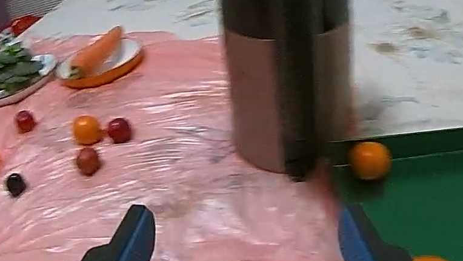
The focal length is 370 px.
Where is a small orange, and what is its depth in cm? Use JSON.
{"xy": [369, 159], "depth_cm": 34.3}
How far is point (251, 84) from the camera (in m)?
0.362
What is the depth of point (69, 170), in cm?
41.7
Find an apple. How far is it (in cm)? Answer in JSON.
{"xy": [22, 121], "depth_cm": 49.5}
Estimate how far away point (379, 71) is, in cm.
52.0
